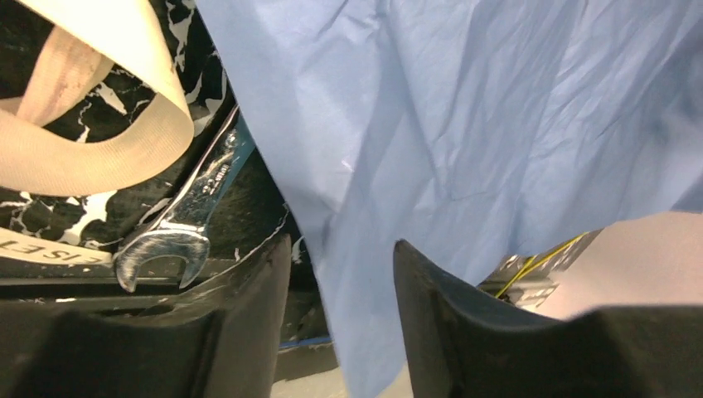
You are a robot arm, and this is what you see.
Weighing pixel (481, 132) against pixel (666, 41) for camera distance, the nearer is pixel (481, 132).
Looking through the camera, pixel (487, 317) is about 7 centimetres away.
Of pixel (508, 196) and pixel (358, 177), the more remote from the camera is pixel (508, 196).
The camera sees pixel (573, 297) at a depth of 75 centimetres.
The distance between the lens and pixel (534, 162) is 35 centimetres.
